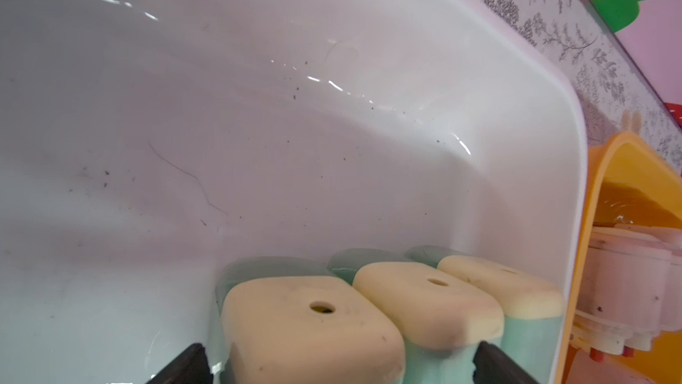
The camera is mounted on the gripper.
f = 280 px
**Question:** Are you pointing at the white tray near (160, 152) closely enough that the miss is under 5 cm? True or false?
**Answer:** false

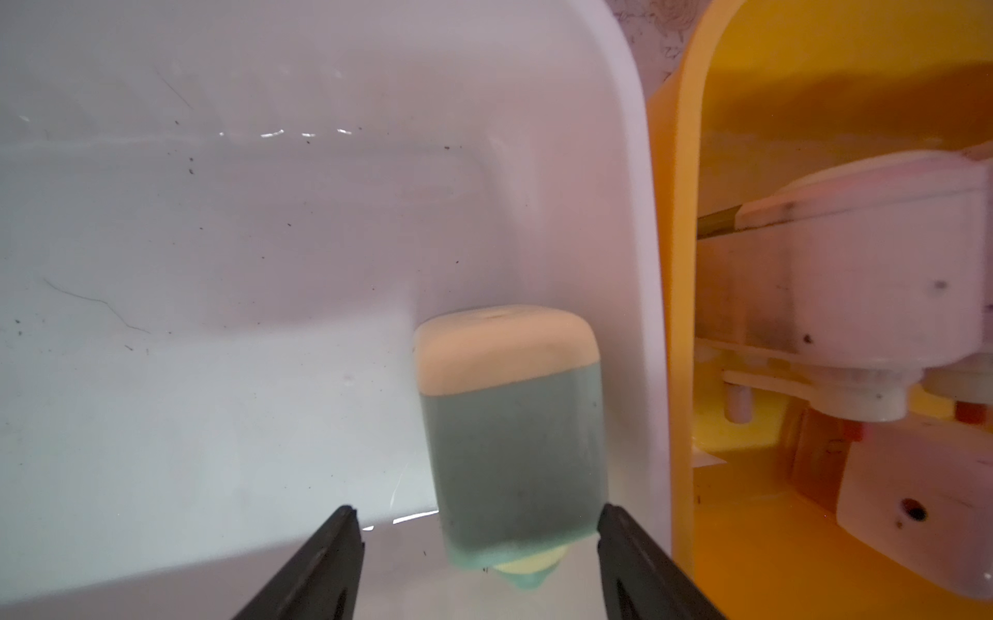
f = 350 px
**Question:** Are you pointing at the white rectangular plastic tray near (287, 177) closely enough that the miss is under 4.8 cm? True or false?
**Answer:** false

